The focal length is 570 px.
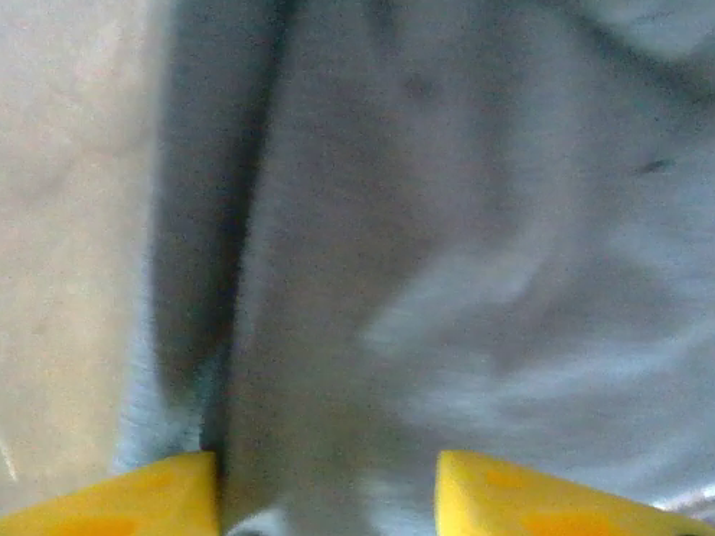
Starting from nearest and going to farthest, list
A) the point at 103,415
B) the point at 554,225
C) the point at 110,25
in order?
the point at 110,25
the point at 103,415
the point at 554,225

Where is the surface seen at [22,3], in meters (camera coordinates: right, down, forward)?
(-0.034, -0.027, 0.055)

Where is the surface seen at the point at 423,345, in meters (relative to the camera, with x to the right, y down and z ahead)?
(0.012, 0.015, 0.108)

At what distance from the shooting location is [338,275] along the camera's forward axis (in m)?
0.092

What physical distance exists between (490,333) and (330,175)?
52 mm

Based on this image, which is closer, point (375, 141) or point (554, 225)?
point (375, 141)

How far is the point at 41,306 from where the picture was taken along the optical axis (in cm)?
7.0

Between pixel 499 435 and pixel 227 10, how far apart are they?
0.108m

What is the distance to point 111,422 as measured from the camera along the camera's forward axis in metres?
0.084

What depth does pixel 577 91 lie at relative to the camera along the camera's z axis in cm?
9.9

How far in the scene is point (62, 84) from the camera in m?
0.060

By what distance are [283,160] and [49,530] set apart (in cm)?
5.6

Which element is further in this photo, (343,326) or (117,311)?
(343,326)

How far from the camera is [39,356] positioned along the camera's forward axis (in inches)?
2.89

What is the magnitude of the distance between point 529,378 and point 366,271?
0.177 feet

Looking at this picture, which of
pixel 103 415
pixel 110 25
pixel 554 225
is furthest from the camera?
pixel 554 225

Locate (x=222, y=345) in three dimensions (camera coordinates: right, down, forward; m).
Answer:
(-0.021, 0.012, 0.088)

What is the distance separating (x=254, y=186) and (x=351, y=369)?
0.040 meters

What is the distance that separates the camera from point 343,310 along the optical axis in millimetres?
95

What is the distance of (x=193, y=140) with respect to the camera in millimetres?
72

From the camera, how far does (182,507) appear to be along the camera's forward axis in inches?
2.77

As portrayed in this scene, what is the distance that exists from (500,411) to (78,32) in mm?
110

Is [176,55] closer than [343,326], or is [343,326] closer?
[176,55]
